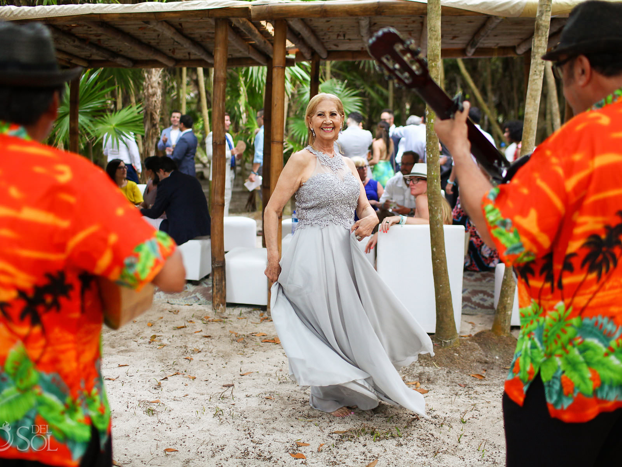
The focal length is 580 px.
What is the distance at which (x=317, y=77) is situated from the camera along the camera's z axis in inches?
287

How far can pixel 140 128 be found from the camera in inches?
335

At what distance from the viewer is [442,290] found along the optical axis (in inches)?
178

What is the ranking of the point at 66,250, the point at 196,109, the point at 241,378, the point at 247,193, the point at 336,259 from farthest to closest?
the point at 196,109, the point at 247,193, the point at 241,378, the point at 336,259, the point at 66,250

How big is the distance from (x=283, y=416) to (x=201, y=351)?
145 centimetres

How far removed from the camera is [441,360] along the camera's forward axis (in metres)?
4.40

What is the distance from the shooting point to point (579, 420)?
4.58ft

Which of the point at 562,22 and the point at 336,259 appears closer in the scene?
the point at 336,259

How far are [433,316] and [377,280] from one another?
1816 mm

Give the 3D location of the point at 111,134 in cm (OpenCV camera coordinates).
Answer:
(-290, -143, 842)

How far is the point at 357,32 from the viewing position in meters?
6.16

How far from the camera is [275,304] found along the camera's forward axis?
336 centimetres

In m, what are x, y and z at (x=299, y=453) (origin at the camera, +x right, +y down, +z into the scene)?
(-0.06, 1.16, 3.04)

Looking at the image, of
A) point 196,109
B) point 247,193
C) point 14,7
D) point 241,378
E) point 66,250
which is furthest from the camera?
point 196,109

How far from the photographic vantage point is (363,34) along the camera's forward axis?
5.99 m

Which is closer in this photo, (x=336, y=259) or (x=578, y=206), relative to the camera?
(x=578, y=206)

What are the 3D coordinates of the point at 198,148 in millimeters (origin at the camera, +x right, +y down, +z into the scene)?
(-2833, -2130, 14557)

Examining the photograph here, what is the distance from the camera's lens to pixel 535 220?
4.30 ft

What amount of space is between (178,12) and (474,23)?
2.87m

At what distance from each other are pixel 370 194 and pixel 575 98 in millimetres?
5475

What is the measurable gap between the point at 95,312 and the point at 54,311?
121mm

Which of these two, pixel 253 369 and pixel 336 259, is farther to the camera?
pixel 253 369

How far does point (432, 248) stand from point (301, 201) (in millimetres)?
1491
